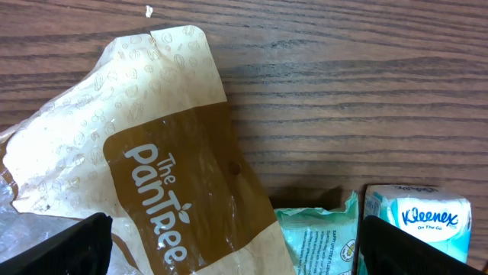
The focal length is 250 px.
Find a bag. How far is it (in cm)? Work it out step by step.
Pixel: (124, 152)
Edge pixels: (52, 215), (236, 143)
Size in pixels = √((236 - 52)² + (215 - 143)²) = 198 px
Real size ≈ 9.1 cm
Distance = focal length × real size / size in pixels = 250 × 9.1 / 198 = 11.5 cm
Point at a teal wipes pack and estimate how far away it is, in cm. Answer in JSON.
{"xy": [319, 230], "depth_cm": 13.0}
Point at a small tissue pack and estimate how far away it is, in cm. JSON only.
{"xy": [428, 211], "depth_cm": 13.6}
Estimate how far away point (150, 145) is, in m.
0.109
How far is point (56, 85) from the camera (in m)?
0.146
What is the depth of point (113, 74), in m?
0.111
